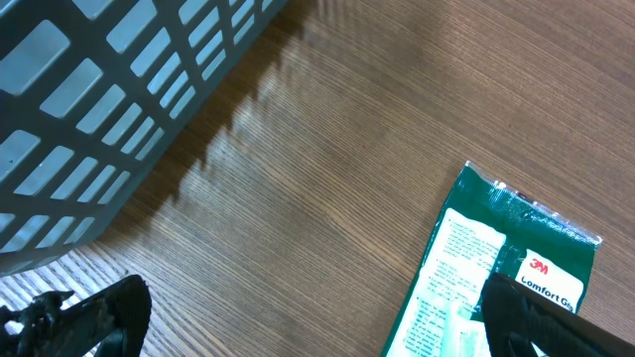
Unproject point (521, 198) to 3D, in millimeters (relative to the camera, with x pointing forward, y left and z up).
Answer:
(276, -175, -17)

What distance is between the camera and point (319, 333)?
0.821 ft

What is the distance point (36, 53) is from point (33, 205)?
0.258 ft

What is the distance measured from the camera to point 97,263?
0.25 meters

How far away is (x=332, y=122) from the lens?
0.29 meters

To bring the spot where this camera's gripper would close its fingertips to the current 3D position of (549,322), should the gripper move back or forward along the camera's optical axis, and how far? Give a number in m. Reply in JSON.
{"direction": "back", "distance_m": 0.027}

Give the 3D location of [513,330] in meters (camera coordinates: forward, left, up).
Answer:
(0.079, -0.048, -0.037)

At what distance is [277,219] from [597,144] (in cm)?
30.9

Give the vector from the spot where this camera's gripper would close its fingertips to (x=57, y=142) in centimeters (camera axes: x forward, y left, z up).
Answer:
(4.7, 11.6, 5.0)

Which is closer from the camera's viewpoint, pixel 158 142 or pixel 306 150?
pixel 158 142

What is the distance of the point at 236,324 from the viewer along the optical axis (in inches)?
9.74

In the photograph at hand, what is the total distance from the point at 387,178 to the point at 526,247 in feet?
0.41

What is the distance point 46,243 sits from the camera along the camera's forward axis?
177 mm

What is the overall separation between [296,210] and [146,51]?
0.16 m

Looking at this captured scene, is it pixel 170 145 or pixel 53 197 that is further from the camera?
pixel 170 145

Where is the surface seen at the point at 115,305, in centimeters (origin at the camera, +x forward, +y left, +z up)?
(7.5, 4.8, -3.0)

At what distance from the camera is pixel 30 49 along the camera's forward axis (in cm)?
10.8

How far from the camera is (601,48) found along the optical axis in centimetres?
32.7

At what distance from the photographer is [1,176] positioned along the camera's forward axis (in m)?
0.13

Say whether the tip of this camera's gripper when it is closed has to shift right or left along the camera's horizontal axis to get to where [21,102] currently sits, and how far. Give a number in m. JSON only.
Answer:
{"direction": "left", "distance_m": 0.108}

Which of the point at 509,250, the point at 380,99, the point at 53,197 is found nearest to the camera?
the point at 53,197

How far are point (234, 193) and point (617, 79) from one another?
1.280 ft

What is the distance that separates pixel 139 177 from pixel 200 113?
77 millimetres

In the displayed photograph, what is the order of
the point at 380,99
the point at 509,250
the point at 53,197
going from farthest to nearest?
the point at 380,99, the point at 509,250, the point at 53,197

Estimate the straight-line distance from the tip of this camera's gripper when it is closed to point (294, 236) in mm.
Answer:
171

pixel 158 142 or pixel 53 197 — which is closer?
pixel 53 197

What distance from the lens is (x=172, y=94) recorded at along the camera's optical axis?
20.8 cm
